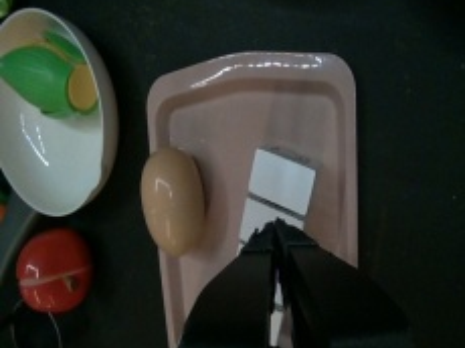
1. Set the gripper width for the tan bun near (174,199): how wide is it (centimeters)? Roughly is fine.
4cm
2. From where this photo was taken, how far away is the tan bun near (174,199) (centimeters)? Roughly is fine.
22cm
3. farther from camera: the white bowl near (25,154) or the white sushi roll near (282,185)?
The white bowl
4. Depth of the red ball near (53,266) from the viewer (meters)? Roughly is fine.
0.26m
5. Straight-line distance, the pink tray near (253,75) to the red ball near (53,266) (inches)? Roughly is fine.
8in
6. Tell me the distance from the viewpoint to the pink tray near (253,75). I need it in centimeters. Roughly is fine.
22cm
